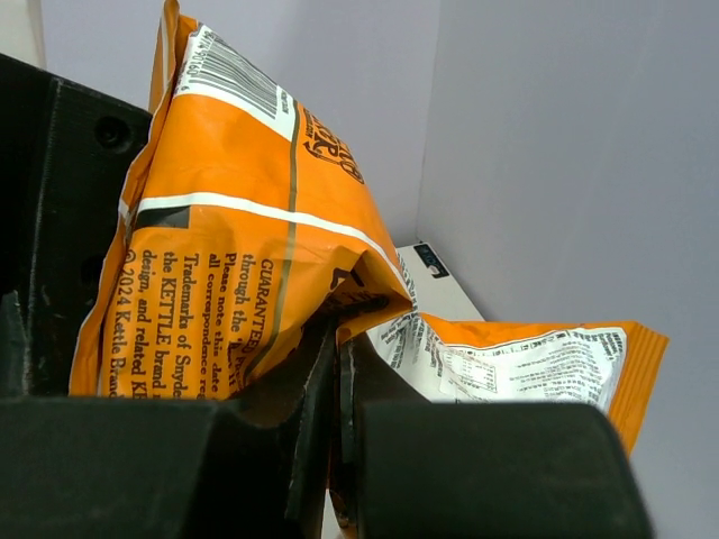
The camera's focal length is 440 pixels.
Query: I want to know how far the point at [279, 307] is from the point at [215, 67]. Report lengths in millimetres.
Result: 61
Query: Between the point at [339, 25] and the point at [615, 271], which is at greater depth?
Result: point at [339, 25]
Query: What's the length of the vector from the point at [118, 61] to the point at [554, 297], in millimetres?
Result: 702
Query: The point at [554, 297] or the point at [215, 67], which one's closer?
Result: point at [215, 67]
